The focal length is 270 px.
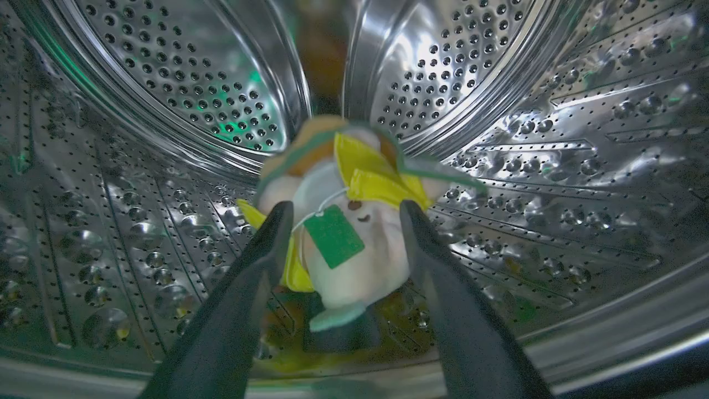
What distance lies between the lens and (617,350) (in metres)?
0.09

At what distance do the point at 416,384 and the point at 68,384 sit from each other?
0.13 meters

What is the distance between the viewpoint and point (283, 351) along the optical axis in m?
0.13

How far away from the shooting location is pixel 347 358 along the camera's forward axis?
12.5 cm

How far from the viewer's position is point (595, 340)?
0.09 m

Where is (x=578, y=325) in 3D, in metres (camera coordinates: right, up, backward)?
(0.086, -0.050, -0.099)

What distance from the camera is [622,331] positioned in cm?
9.0

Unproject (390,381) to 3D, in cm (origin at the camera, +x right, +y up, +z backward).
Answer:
(1.6, -7.7, -11.0)

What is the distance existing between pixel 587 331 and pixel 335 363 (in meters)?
0.10

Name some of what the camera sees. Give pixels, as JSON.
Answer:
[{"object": "steel drum", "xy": [167, 82]}, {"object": "plush toy", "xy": [354, 272]}]

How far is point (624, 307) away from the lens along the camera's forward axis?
0.09 meters

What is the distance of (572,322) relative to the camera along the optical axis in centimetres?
10.1

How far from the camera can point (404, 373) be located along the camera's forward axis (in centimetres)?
11.2
